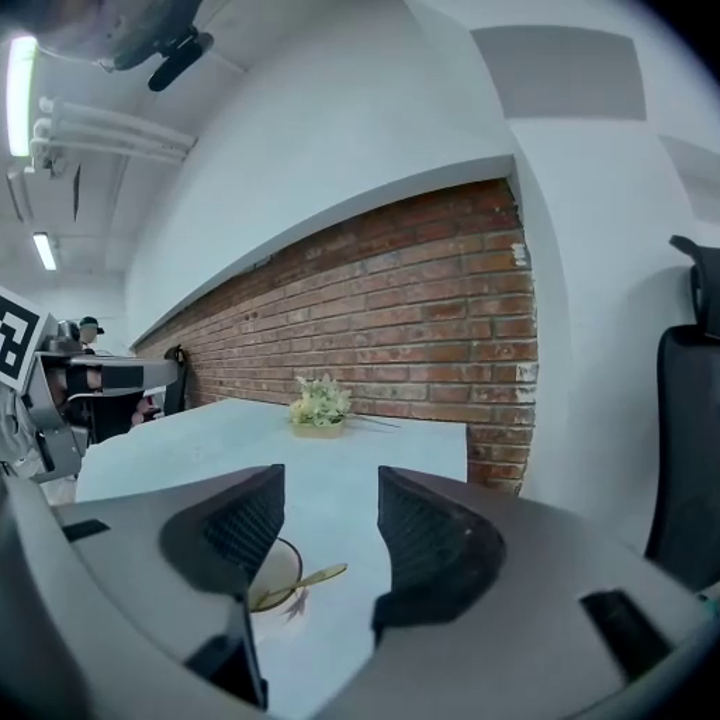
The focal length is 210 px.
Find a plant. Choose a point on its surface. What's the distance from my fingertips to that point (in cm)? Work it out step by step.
Where the fingertips would meet: at (318, 459), depth ≈ 10.7 cm
Plant: at (321, 402), depth ≈ 60.3 cm
Ahead = object depth - fingertip depth = 60.3 - 10.7 = 49.6 cm
Right of the fingertips ≈ -2.2 cm
Down from the fingertips ≈ 7.0 cm
Distance = sqrt(ahead^2 + right^2 + down^2) = sqrt(49.6^2 + (-2.2)^2 + 7.0^2) = 50.1 cm
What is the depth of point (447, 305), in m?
0.533
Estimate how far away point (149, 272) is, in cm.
173.6
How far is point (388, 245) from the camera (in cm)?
59.8
